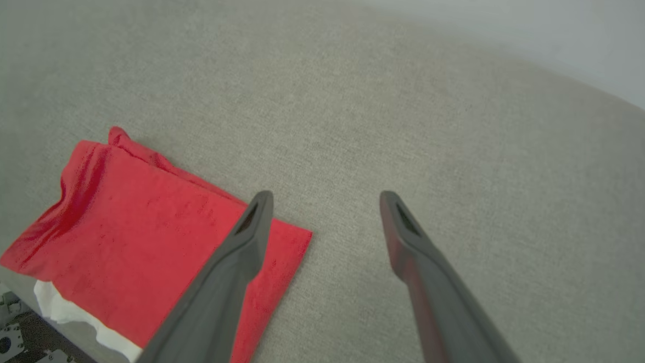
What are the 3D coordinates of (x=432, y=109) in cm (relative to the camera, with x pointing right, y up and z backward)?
(12.1, 8.0, -29.6)

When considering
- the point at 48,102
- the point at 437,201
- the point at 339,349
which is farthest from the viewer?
the point at 48,102

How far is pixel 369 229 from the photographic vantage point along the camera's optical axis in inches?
9.63

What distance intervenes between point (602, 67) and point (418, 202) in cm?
46.7

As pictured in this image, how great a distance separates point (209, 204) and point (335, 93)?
0.177 metres

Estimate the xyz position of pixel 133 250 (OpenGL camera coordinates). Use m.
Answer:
(-0.164, -0.060, -0.230)

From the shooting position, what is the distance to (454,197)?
10.10 inches

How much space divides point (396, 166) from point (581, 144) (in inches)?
8.52

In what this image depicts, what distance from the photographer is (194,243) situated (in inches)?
9.13

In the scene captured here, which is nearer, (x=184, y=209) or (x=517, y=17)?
(x=184, y=209)

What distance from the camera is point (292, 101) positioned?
297 millimetres

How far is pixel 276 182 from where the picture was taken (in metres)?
0.260

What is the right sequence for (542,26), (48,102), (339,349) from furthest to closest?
(542,26)
(48,102)
(339,349)

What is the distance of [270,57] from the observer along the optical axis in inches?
12.78

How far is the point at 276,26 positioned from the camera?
1.149ft

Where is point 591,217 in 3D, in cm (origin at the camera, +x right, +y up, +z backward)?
(26.6, -3.5, -25.6)

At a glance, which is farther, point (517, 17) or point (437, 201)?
point (517, 17)

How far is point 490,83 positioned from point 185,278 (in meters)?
0.385

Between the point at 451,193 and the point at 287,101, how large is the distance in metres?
0.195

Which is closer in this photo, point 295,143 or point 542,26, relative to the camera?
point 295,143

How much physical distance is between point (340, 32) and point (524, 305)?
1.174ft

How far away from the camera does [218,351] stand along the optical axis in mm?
60

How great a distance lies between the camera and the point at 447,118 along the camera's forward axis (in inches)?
11.49
